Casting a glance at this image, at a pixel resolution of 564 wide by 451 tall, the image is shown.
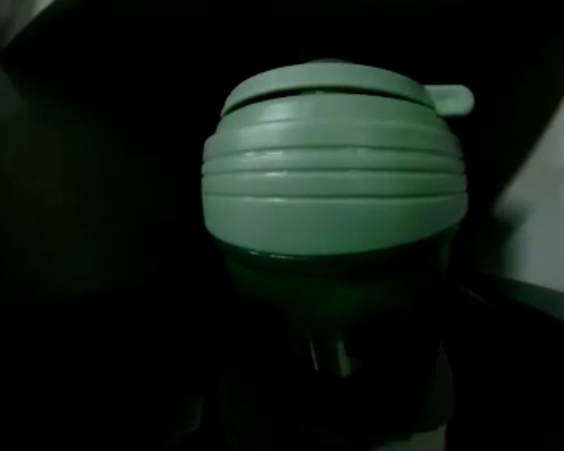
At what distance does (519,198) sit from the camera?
96 mm

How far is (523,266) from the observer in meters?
0.100

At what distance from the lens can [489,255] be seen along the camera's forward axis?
0.444 feet

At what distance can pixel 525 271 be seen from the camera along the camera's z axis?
0.099m

